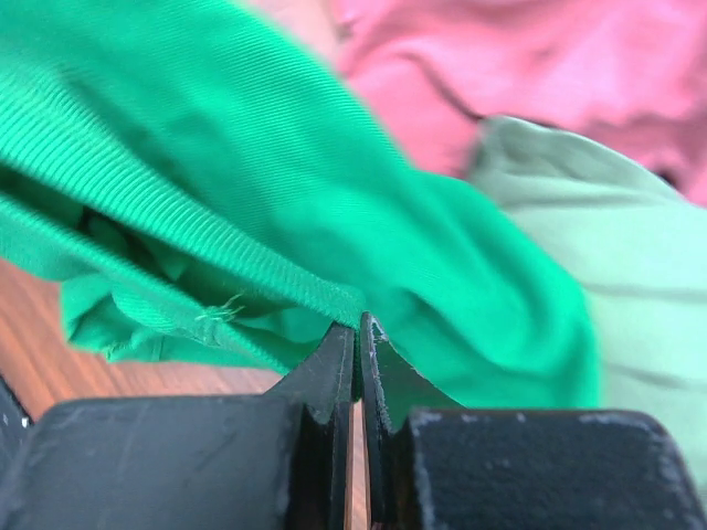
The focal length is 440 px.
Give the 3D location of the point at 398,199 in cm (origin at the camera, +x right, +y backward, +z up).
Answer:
(1.6, -19.5, 3.2)

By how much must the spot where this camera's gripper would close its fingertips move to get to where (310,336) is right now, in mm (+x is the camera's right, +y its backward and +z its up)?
(-23, -54, -12)

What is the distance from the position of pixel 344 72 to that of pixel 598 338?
185 mm

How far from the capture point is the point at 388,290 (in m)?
0.20

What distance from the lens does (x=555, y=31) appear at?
0.702ft

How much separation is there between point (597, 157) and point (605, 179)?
0.01 m

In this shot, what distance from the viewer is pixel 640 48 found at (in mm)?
189

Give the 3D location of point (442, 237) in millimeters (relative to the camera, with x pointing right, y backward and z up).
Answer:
(35, -191, 15)

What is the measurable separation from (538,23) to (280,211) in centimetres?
15.9

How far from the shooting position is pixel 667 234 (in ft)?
0.61

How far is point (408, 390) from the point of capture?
8.3 centimetres

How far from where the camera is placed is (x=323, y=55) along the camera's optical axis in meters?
0.25

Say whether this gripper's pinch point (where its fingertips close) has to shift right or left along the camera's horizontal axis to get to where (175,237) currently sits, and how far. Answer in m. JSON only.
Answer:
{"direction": "left", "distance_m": 0.054}

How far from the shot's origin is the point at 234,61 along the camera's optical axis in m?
0.20

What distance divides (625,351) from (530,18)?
167 mm

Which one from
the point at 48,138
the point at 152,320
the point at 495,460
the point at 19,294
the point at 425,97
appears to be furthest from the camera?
the point at 19,294

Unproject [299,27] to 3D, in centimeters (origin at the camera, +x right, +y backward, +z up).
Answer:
(-3.7, -25.4, 14.4)

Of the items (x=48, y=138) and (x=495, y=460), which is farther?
(x=48, y=138)

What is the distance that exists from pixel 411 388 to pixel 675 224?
0.551 ft

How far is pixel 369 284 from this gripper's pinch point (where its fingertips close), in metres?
0.05

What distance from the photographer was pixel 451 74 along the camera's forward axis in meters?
0.22

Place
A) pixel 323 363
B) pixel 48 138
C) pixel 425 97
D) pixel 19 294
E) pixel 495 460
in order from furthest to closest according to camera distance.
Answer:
1. pixel 19 294
2. pixel 425 97
3. pixel 48 138
4. pixel 323 363
5. pixel 495 460

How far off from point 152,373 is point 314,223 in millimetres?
139

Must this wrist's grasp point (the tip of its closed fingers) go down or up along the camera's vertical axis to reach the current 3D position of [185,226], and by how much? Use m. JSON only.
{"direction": "up", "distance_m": 0.031}

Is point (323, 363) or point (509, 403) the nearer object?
point (509, 403)

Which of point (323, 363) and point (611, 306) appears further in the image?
point (611, 306)

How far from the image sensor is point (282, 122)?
20.6 cm
